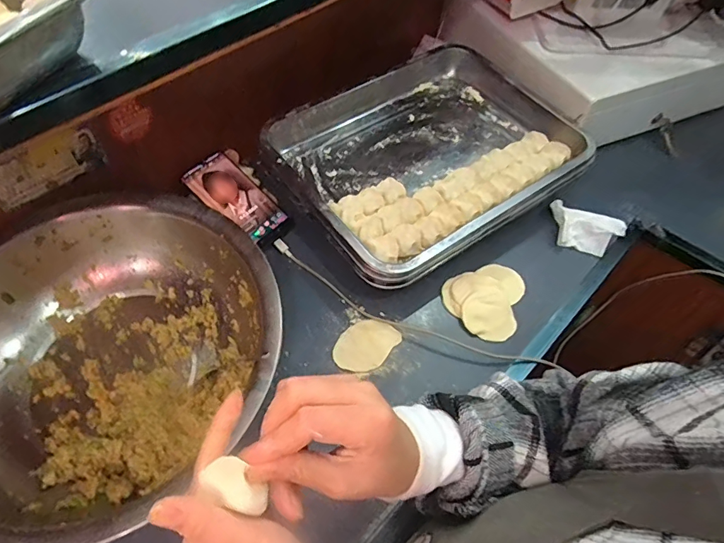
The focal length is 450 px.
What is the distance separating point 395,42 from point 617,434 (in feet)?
2.359

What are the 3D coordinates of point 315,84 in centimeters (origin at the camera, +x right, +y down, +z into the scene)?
(-7.9, -30.6, 73.3)

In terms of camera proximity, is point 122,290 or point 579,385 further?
point 122,290

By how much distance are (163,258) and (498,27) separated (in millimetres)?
634

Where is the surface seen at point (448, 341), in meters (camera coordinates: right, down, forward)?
(0.094, 0.079, 0.515)

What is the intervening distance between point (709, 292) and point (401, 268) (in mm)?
440

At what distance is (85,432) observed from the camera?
0.427 meters

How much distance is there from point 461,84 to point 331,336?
0.475 metres

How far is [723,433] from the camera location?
23.5 centimetres

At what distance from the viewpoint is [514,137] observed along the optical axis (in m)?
0.701

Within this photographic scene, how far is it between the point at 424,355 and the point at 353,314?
93 mm

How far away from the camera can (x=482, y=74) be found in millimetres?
722

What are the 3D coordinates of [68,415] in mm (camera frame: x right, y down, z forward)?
(-301, 148, 430)

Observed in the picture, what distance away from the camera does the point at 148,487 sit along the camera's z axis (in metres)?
0.369

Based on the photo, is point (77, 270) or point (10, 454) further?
point (77, 270)

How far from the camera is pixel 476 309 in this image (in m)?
0.541

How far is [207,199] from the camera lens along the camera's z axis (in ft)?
1.886

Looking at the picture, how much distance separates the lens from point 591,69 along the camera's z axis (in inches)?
26.50

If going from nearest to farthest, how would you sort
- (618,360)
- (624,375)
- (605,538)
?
1. (605,538)
2. (624,375)
3. (618,360)

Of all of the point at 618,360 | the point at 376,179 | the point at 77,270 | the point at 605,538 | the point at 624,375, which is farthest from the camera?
the point at 618,360

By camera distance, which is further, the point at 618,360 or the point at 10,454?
the point at 618,360

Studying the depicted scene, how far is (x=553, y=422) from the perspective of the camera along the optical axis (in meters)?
0.355

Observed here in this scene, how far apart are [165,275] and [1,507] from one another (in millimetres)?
273
